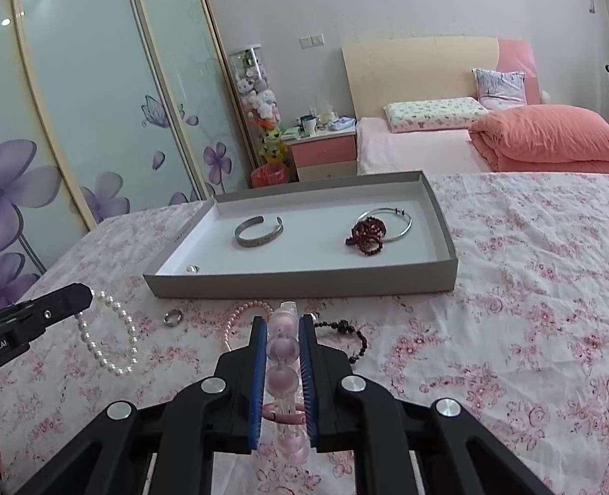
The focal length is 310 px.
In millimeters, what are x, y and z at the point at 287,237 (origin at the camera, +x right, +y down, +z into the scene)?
(-21, -12, 384)

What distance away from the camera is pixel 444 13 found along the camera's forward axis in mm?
1543

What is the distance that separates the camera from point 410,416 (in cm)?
6.7

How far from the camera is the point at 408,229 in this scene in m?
0.34

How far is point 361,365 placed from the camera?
0.698ft

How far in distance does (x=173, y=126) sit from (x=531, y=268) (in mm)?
1703

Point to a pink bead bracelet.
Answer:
(283, 375)

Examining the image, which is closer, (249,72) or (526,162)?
(526,162)

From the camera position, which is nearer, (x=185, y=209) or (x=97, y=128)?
(x=185, y=209)

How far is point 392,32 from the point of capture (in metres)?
1.72

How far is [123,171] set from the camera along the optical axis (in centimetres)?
115.4

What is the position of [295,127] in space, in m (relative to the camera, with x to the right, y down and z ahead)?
(-0.056, -0.884, 2.153)

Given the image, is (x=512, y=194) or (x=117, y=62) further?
(x=117, y=62)

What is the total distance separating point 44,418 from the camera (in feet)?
0.63

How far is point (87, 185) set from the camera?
0.95 m

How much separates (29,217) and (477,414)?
111.7cm

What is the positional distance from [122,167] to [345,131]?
136.1 centimetres

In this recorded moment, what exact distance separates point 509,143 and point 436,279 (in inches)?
39.43
